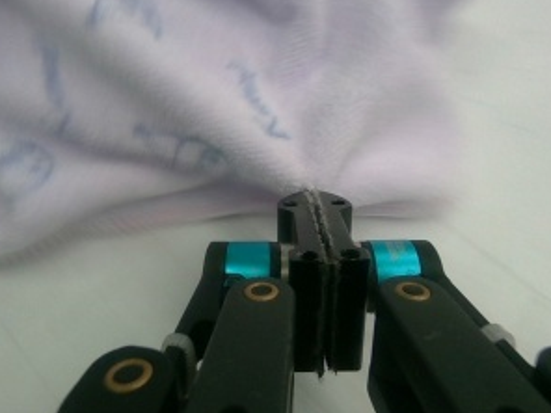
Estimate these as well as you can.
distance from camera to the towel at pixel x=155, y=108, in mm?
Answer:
138 mm.
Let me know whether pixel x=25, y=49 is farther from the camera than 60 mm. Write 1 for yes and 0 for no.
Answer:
1
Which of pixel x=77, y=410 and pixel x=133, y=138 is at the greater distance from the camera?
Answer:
Pixel x=133, y=138.
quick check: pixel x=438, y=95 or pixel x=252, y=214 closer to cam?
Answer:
Pixel x=252, y=214.
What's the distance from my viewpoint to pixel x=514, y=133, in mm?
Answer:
165 mm.
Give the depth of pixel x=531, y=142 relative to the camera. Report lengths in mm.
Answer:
163 mm.
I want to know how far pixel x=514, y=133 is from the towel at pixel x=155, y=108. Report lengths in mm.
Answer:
141 mm.
